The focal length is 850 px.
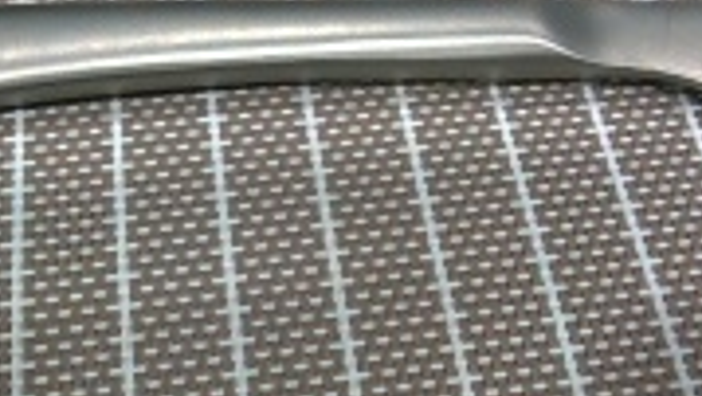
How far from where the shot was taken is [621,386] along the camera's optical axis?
0.330 ft

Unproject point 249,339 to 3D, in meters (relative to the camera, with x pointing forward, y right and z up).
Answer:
(0.099, -0.012, -0.017)

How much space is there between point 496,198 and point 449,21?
0.025 m

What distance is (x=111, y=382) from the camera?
9.5 cm

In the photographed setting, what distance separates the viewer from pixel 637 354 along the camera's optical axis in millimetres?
103

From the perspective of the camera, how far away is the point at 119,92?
4.47 inches

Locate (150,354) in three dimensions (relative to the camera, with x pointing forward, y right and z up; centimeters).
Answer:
(9.7, -2.4, -1.8)

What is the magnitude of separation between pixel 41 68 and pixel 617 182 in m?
0.077

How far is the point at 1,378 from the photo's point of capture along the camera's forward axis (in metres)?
0.094

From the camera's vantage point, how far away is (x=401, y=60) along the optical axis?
11.7cm

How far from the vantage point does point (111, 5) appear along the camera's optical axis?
0.115 meters

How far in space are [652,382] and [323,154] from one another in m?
0.049

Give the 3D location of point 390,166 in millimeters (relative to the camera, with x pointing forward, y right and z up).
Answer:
(113, 5, 4)

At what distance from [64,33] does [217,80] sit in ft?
0.069

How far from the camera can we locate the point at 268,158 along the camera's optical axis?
0.112 meters

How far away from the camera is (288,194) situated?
0.359ft

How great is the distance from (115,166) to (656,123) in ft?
0.238
